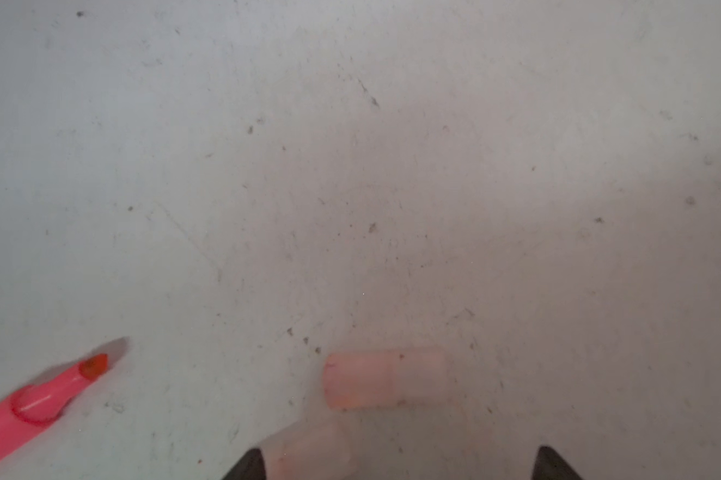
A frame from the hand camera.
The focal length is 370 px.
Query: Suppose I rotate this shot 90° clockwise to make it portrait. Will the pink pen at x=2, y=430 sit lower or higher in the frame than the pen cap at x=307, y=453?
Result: higher
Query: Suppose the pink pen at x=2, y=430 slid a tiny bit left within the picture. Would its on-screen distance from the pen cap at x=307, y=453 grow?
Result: yes
